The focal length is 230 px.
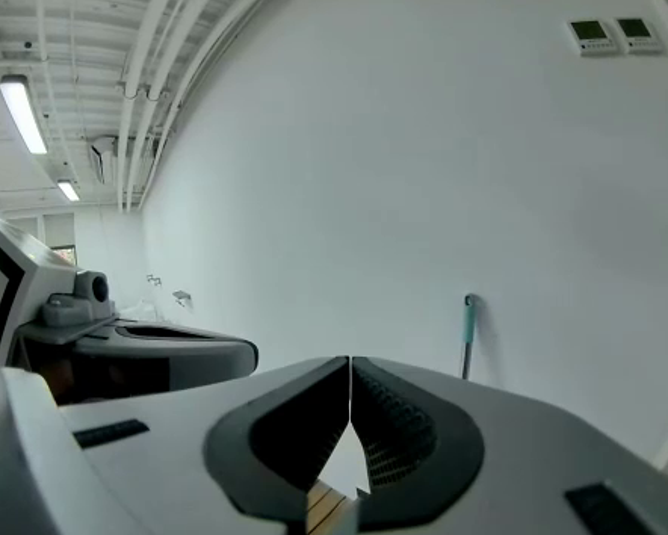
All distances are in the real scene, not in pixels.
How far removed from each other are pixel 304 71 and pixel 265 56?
354 millimetres

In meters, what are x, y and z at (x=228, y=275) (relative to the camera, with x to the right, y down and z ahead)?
(-0.561, 0.052, 1.186)

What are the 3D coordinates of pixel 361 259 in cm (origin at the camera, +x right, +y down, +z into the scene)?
(7.6, -2.2, 61.8)

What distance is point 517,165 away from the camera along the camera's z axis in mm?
337

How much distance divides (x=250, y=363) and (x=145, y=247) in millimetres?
4549

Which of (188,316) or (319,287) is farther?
(188,316)

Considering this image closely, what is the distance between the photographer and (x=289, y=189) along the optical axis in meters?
0.77

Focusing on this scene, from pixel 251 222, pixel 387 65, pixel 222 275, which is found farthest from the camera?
pixel 222 275

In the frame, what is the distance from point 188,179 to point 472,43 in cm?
183.8

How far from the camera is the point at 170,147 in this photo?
1828 mm

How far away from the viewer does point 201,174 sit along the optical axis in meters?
1.29

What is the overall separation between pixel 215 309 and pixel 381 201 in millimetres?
1305

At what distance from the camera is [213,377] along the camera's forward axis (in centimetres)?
10.9

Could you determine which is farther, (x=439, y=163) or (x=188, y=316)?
(x=188, y=316)

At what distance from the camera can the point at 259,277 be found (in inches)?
38.51

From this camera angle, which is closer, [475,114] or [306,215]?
[475,114]

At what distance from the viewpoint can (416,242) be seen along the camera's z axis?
0.51m

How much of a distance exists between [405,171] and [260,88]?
31.83 inches

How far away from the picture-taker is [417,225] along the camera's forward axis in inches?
19.73

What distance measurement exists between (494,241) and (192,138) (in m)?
1.90

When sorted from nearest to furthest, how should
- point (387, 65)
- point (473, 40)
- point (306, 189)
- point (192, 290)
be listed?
1. point (473, 40)
2. point (387, 65)
3. point (306, 189)
4. point (192, 290)

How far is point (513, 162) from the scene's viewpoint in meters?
0.34

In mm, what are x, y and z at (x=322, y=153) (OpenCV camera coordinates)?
(-40, -347, 644)
